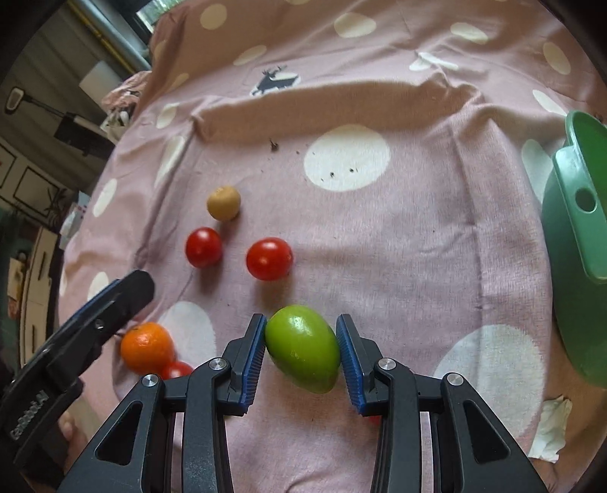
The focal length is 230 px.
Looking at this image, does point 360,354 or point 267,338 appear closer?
point 360,354

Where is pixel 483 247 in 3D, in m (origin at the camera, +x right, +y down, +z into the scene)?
(0.105, -0.008, 0.107)

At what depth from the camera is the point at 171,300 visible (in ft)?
0.559

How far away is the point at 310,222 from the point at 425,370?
11.8cm

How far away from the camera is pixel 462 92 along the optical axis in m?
0.122

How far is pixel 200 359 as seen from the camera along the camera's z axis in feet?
0.481

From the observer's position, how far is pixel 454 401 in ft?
0.173

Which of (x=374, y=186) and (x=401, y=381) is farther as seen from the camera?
(x=374, y=186)

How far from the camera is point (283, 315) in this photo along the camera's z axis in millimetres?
112

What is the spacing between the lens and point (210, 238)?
15.6cm

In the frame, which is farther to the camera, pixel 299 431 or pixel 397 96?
pixel 397 96

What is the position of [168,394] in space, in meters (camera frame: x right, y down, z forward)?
(-0.046, 0.046, 0.061)

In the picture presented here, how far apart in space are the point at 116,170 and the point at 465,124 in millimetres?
486

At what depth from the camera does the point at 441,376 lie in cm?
9.9

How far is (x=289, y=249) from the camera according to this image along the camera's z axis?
0.138m

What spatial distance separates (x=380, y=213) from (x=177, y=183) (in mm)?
182

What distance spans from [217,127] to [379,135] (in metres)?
0.161

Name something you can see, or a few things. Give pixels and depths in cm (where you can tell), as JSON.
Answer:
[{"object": "green plastic bowl", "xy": [577, 243]}, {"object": "green oval fruit", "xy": [302, 353], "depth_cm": 9.8}, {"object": "crumpled white tissue", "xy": [550, 425]}]
